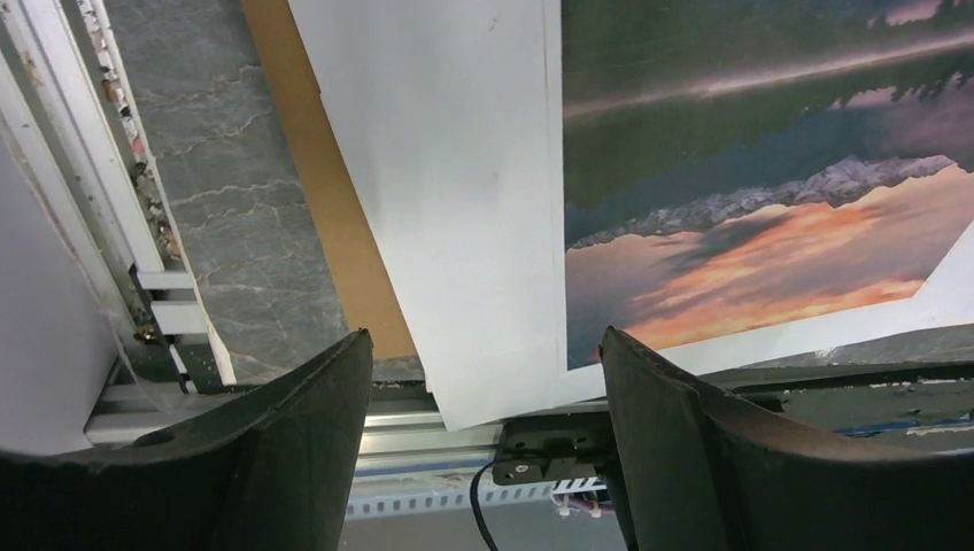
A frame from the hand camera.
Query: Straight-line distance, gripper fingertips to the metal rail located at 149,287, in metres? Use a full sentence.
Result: Distance from the claw tips to the metal rail located at 149,287 is estimated at 0.162 metres.
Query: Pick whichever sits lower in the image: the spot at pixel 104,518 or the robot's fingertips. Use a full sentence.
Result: In the image, the spot at pixel 104,518 appears lower than the robot's fingertips.
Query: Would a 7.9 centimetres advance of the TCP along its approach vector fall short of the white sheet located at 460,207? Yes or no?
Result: no
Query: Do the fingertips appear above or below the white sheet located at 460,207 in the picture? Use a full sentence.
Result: In the picture, the fingertips are below the white sheet located at 460,207.
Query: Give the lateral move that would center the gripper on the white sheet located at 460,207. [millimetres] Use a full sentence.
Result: Measured sideways from the fingers, the position of the white sheet located at 460,207 is 11 millimetres to the left.
